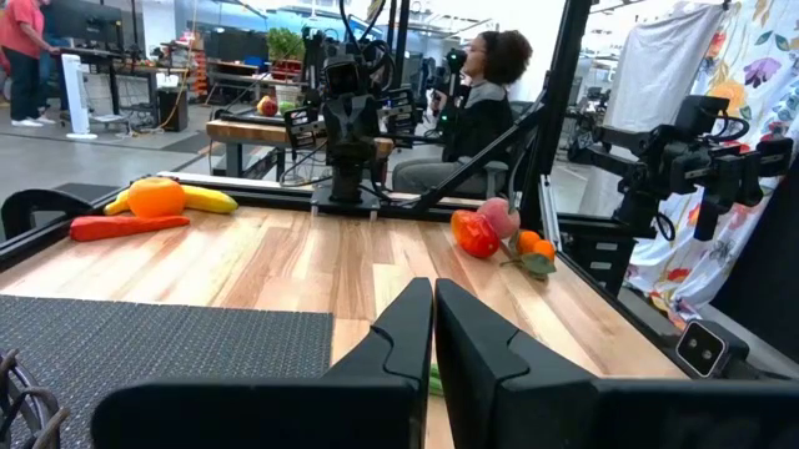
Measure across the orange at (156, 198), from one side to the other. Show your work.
Physical size ≈ 6.1 cm
Edges: (156, 177), (156, 216)
Size in pixels = 216 − 177 = 39 px
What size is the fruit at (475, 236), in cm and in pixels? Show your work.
Physical size ≈ 8.4 cm
Edges: (460, 211), (487, 256)
Size in pixels = √((487 − 460)² + (256 − 211)²) = 52 px
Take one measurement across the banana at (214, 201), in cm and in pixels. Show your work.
Physical size ≈ 8.1 cm
Edges: (186, 196), (237, 205)
Size in pixels = √((237 − 186)² + (205 − 196)²) = 52 px
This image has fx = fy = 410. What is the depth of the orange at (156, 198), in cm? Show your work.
Distance = focal length × physical size / size in pixels = 410 × 6.1 / 39 = 64.1 cm
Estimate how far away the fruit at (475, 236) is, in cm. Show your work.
Distance = focal length × physical size / size in pixels = 410 × 8.4 / 52 = 66.2 cm
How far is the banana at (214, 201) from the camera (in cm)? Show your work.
Distance = focal length × physical size / size in pixels = 410 × 8.1 / 52 = 63.9 cm
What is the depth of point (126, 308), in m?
0.397
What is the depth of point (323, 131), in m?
0.671
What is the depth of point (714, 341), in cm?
42.5
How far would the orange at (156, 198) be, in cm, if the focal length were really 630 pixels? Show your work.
Distance = focal length × physical size / size in pixels = 630 × 6.1 / 39 = 98.5 cm
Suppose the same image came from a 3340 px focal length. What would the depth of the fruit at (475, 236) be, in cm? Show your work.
Distance = focal length × physical size / size in pixels = 3340 × 8.4 / 52 = 539.5 cm
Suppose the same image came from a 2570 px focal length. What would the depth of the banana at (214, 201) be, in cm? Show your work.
Distance = focal length × physical size / size in pixels = 2570 × 8.1 / 52 = 400.3 cm
